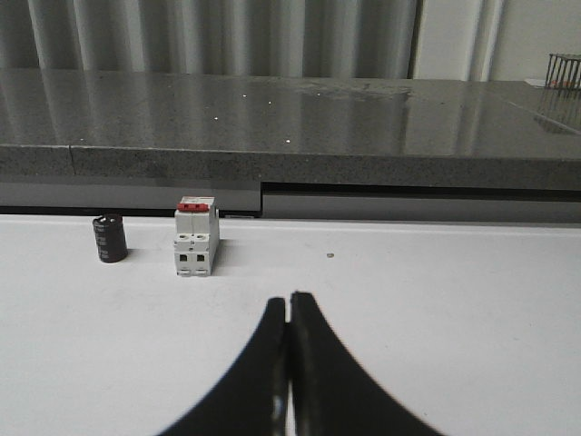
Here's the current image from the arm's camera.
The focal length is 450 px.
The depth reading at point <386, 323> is 40.5 centimetres.
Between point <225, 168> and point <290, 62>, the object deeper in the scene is point <290, 62>.
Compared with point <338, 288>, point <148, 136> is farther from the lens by 13.1 centimetres.
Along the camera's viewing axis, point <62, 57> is 105.1 centimetres out.
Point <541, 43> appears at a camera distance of 105.7 centimetres.
